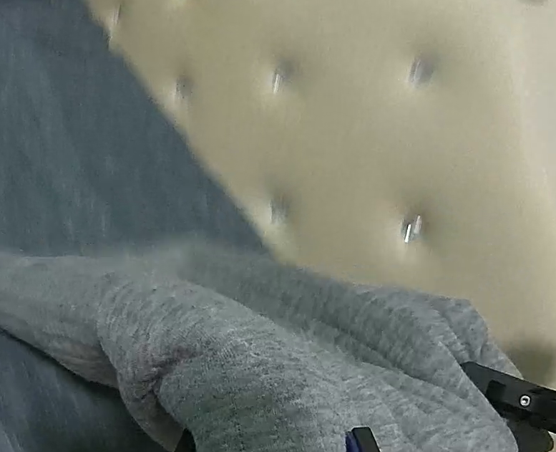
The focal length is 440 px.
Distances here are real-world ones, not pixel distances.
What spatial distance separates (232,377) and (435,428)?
7.9cm

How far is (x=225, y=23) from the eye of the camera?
459mm

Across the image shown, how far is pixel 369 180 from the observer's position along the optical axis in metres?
0.389

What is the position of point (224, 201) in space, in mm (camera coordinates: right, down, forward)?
(-55, -26, 461)

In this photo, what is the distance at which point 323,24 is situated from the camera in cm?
39.8

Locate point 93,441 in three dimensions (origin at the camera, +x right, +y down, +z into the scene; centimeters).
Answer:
(-11.5, 12.7, 23.2)

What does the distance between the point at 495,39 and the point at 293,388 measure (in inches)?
13.66

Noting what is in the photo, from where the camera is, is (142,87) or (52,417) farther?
(142,87)

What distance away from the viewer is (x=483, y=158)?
1.095ft

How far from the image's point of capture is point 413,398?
5.58 inches

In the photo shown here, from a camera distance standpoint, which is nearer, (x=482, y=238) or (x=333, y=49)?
(x=482, y=238)

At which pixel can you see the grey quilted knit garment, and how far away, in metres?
[274, 363], 0.106 metres

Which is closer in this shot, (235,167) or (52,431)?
(52,431)

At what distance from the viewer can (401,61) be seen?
0.363 m

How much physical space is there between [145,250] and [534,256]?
322mm

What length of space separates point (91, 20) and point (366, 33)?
418 millimetres

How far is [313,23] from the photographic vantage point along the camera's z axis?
40.4cm

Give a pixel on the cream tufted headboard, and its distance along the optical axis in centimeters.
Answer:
(381, 69), 37.3 centimeters

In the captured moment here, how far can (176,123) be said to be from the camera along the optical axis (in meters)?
0.508
